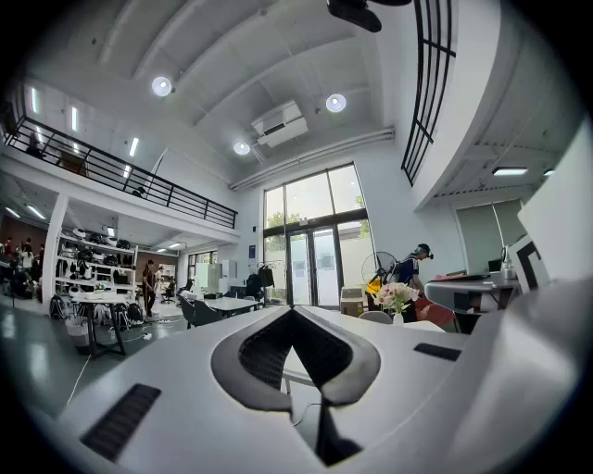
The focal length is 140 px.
Operator: Which is farther away in this picture, the point at (197, 260) or the point at (297, 177)?
Robot: The point at (197, 260)
Operator: Which is farther away in this picture, the point at (410, 180) or the point at (359, 172)?
Robot: The point at (359, 172)
Operator: how far is it the point at (297, 177) to the point at (359, 172)
Give it in cm.
Robot: About 217 cm
Operator: How far does the point at (343, 211) lie from the point of view of this shot in cm?
Robot: About 401 cm
Operator: Range to the point at (196, 120) in cm?
Robot: About 332 cm
Operator: What's the camera's distance to the point at (364, 128) in cm?
Robot: About 354 cm
